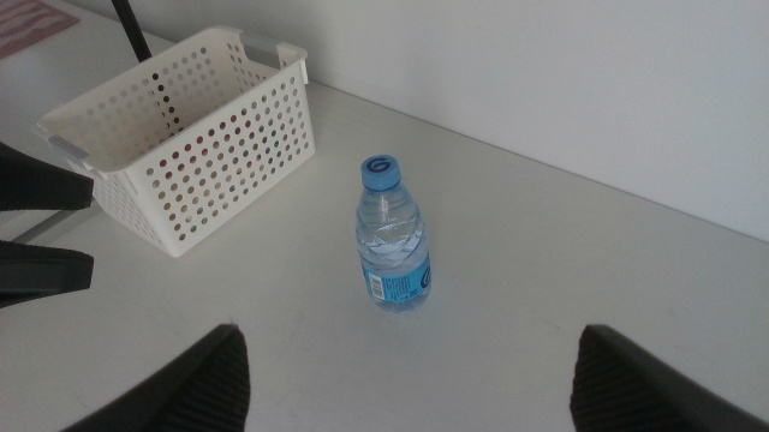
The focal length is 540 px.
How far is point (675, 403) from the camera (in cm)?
8.2
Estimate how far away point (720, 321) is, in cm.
47.7
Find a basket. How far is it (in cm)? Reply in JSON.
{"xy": [186, 137], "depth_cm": 54.8}
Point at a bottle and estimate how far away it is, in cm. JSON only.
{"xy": [393, 235], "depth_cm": 45.5}
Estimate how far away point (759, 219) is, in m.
0.536
